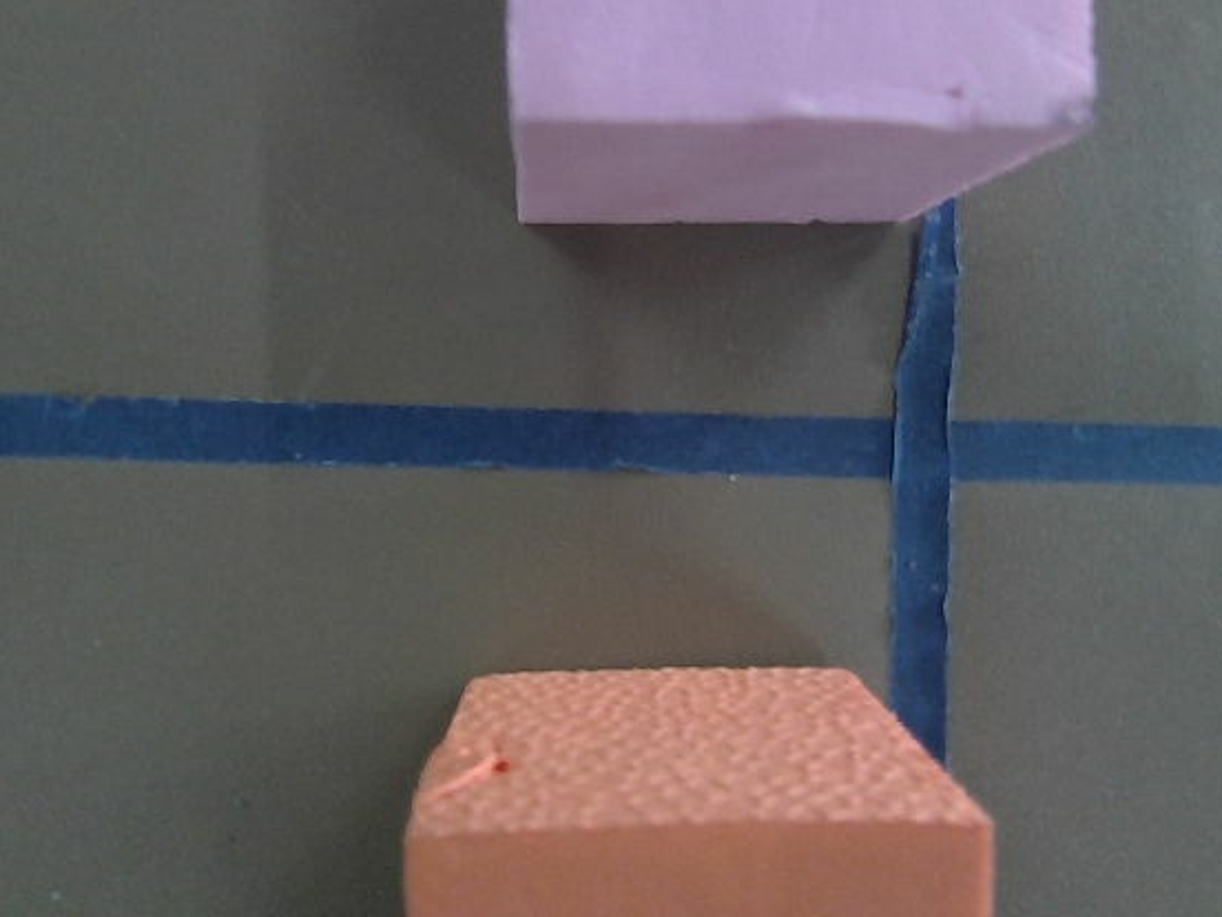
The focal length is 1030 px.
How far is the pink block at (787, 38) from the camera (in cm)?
11.0
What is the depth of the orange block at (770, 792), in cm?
11.3
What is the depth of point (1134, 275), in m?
0.172
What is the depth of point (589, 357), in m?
0.165
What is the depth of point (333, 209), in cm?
16.3
